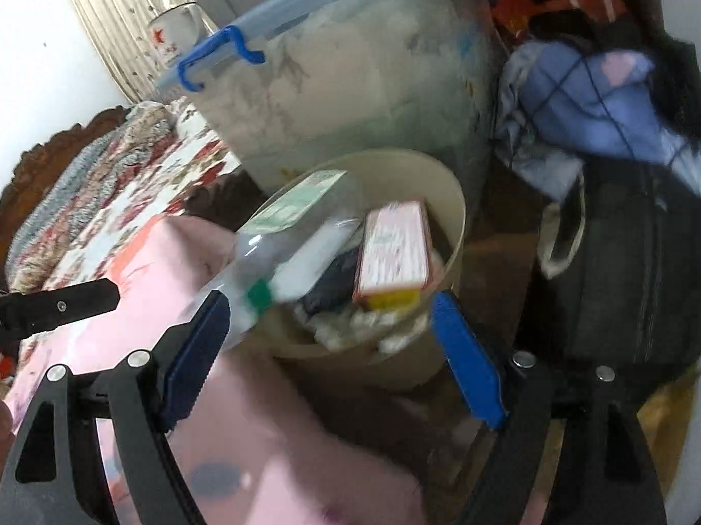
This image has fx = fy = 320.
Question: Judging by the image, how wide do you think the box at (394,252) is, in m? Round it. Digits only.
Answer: 0.06

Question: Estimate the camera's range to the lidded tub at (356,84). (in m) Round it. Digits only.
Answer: 0.30

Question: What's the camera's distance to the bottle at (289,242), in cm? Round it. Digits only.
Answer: 24

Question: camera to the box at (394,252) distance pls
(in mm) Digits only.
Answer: 255

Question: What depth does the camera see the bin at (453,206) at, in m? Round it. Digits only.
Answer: 0.24

